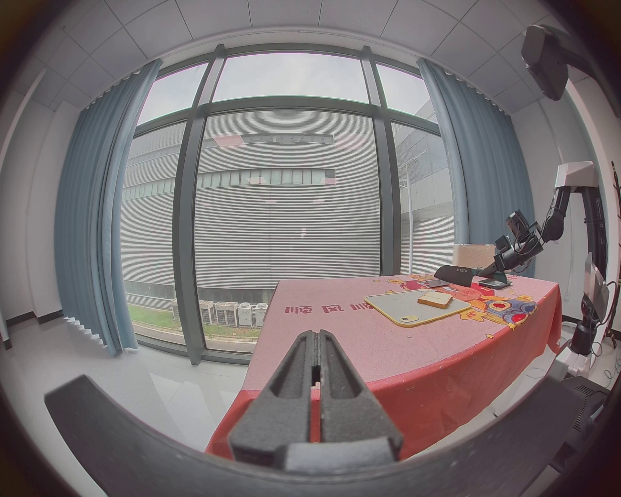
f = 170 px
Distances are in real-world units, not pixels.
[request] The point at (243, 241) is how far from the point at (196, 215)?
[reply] 16.9 in
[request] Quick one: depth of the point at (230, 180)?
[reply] 44.0 in
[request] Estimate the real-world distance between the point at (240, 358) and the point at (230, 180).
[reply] 53.1 in
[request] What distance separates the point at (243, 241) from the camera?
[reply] 45.3 in
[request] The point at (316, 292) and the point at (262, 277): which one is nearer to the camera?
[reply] the point at (316, 292)
